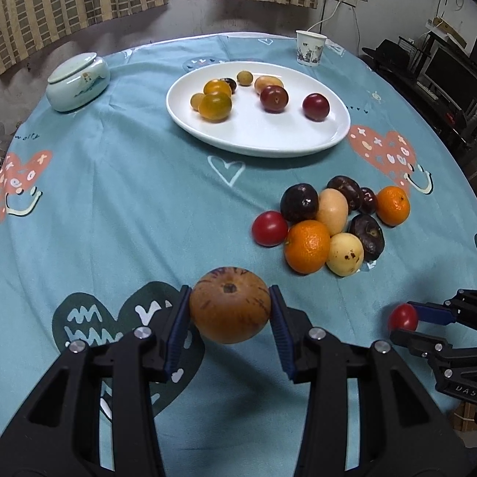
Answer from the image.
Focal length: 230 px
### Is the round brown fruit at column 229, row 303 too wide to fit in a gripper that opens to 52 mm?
Nope.

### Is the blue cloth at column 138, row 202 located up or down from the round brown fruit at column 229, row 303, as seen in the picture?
up

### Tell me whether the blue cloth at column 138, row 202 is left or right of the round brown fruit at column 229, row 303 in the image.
left

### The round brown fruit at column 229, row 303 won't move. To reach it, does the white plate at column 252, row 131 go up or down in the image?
down

